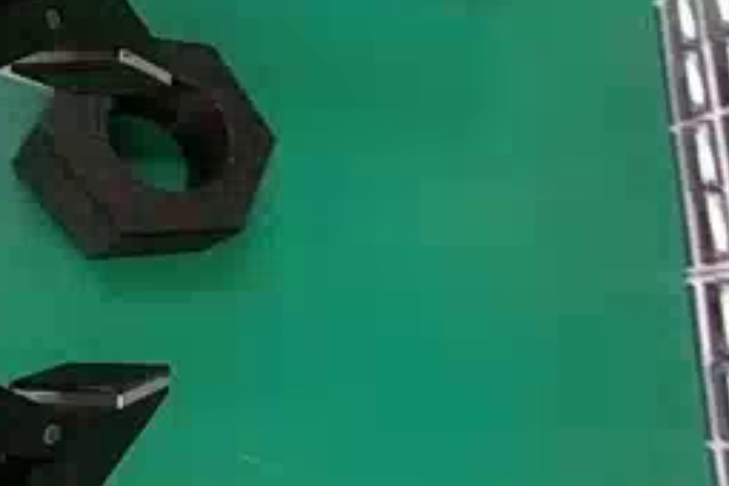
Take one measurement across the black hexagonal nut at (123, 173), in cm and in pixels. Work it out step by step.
Physical size: about 9.1 cm
Opposite edges: (50, 209), (256, 111)
Size in pixels = sqrt((256 - 50)^2 + (209 - 111)^2) = 228 px
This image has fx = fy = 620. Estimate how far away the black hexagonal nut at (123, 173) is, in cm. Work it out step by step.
Distance = focal length * physical size / size in pixels = 620 * 9.1 / 228 = 24.7 cm
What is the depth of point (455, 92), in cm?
45.1
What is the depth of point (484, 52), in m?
0.48
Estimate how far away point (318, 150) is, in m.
0.36
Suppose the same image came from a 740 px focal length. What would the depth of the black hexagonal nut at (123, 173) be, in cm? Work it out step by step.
Distance = focal length * physical size / size in pixels = 740 * 9.1 / 228 = 29.5 cm
